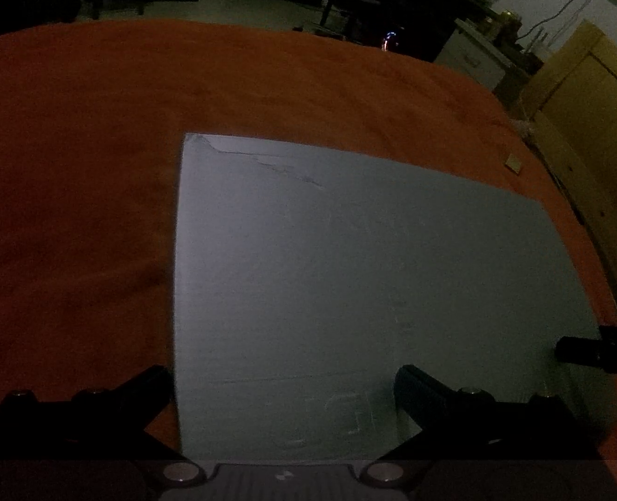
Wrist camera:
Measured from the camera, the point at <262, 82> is 0.508m away.
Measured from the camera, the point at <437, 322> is 0.172m away.
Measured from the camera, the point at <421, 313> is 0.171m away.
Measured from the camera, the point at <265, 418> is 0.119m away.
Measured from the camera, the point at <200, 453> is 0.103m away.
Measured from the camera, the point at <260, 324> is 0.140m away.
